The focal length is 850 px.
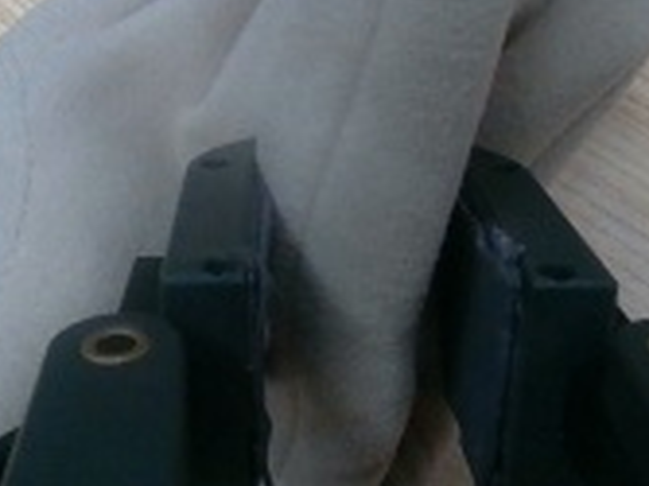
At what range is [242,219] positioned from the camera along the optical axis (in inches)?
3.29

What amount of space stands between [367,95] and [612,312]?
0.107 feet

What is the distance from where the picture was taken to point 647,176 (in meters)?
0.132

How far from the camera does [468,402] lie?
87 mm

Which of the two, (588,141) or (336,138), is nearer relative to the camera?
(336,138)

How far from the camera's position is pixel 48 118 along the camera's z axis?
0.408ft

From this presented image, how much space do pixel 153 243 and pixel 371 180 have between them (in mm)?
35

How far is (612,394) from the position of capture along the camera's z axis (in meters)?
0.070

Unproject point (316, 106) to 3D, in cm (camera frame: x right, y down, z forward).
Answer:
(-0.1, -1.5, 9.4)

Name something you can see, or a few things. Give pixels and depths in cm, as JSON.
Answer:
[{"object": "glove", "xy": [29, 196], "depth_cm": 11.5}]

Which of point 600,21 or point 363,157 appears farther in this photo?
point 600,21

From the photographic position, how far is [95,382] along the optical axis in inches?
2.57

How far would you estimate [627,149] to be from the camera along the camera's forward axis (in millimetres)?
133

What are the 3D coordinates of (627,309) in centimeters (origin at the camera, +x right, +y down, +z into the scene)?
(4.3, 0.9, 12.4)

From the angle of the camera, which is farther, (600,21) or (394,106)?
(600,21)

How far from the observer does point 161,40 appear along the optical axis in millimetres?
133

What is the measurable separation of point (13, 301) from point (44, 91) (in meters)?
0.040

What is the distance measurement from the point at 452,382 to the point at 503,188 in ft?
0.070
